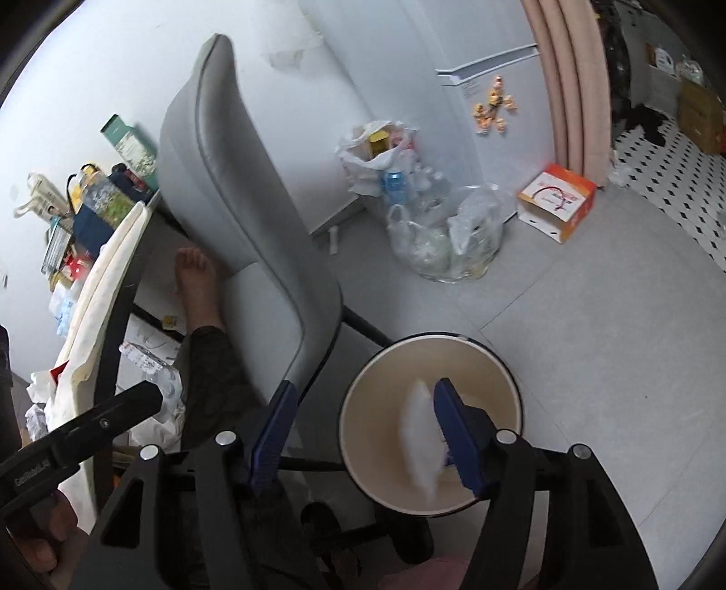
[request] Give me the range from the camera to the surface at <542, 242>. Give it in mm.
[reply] 776 mm
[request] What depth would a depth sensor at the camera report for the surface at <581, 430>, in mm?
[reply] 487 mm
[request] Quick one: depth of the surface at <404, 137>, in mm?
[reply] 807 mm
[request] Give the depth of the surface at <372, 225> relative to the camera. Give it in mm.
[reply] 1166 mm
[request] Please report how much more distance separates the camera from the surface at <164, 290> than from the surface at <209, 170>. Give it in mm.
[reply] 789 mm
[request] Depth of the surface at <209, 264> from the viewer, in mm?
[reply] 569 mm
